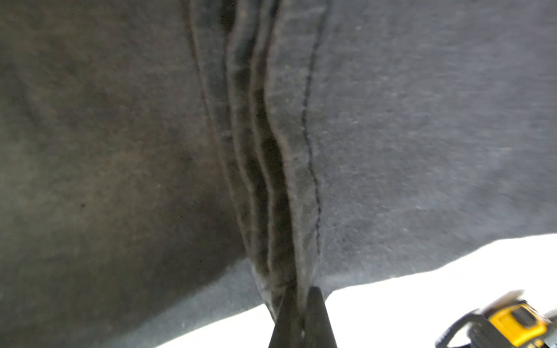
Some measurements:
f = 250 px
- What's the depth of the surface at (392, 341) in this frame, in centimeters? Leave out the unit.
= 20.8
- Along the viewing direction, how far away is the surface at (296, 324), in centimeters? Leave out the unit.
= 7.5
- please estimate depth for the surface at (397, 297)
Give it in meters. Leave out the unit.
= 0.179
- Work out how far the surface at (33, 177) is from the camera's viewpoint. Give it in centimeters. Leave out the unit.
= 7.5
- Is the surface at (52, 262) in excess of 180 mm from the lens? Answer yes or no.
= No
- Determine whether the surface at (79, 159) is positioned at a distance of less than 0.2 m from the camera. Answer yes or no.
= Yes
